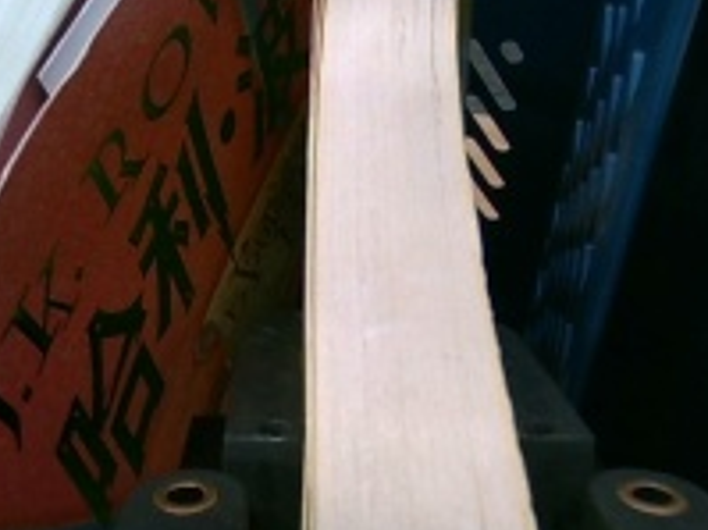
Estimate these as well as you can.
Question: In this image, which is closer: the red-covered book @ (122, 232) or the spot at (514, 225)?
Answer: the red-covered book @ (122, 232)

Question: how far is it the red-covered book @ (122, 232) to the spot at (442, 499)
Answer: 4.8 cm

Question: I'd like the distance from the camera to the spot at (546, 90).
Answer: 22.8 cm

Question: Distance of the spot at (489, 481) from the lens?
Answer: 7.2 cm

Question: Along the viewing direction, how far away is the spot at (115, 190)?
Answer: 8.7 cm

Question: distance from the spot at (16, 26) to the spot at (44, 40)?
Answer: 0.4 cm

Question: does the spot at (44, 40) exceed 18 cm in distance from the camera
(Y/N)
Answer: N

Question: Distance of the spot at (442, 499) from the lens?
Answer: 7.0 cm

